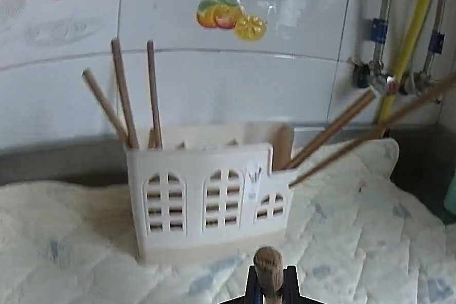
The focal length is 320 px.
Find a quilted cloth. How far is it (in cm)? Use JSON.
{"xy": [41, 288], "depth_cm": 26.9}
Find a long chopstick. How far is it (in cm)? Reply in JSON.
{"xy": [369, 96], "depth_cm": 31.7}
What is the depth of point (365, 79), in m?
0.490
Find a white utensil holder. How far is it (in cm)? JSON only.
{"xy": [209, 196], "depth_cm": 32.3}
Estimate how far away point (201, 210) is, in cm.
32.8
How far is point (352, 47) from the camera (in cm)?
46.7
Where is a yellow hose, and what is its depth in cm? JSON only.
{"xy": [409, 43], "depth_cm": 47.1}
